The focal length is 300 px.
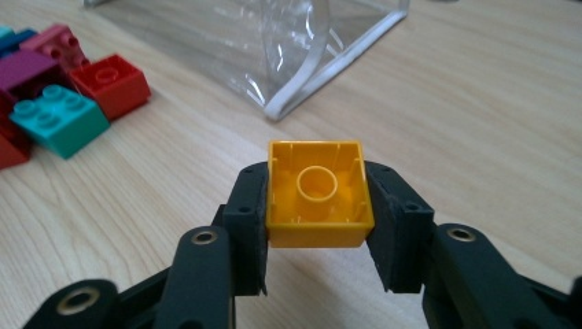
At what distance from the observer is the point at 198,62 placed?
0.751 ft

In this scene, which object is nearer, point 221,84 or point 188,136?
point 188,136

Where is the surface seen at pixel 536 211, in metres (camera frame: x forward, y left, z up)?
(0.153, -0.127, -0.024)

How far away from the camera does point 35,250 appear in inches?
5.24

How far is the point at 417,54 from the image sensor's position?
0.246m

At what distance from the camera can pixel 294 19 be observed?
27.5 cm

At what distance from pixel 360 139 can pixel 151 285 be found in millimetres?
147

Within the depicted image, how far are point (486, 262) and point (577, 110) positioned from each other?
22.6cm

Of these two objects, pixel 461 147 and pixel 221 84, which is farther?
pixel 221 84

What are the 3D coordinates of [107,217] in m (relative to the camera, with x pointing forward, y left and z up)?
(0.145, 0.089, -0.026)

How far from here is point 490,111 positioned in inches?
7.95

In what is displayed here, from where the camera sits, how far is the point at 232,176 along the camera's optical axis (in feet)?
0.532

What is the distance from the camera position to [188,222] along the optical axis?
0.473 feet

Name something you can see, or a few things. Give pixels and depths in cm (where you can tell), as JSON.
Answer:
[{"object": "table", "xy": [482, 103], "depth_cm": 20.7}, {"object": "red brick", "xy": [110, 82], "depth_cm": 17.9}, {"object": "teal brick", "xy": [59, 119], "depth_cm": 15.8}, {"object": "clear plastic bag", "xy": [275, 41]}]

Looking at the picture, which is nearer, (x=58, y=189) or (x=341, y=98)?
(x=58, y=189)

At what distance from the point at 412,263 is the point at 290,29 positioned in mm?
241

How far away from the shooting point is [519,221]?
0.490 feet

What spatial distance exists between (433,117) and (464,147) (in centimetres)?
2.9
